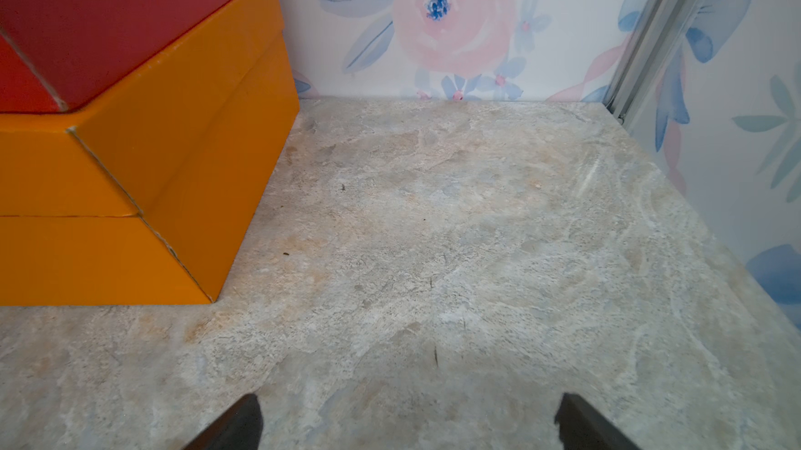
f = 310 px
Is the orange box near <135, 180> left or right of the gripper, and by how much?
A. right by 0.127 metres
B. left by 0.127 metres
B
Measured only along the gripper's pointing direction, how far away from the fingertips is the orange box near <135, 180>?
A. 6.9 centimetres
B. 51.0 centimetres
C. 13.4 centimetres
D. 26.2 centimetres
A
